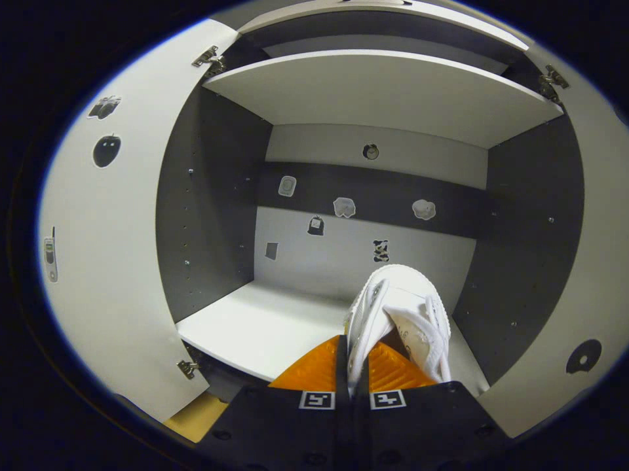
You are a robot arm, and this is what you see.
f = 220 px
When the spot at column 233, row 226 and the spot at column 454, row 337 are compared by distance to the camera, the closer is the spot at column 454, row 337.
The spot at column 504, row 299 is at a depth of 18.9 cm.
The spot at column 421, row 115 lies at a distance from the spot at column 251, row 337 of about 50.3 cm.
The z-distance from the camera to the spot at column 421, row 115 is 26.7 cm.
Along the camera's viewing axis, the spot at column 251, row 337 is 28.5 cm out.
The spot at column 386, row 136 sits 36.6 cm from the camera.
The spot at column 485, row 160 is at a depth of 30.0 cm.
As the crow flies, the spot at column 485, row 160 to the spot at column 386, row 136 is 22.5 cm.
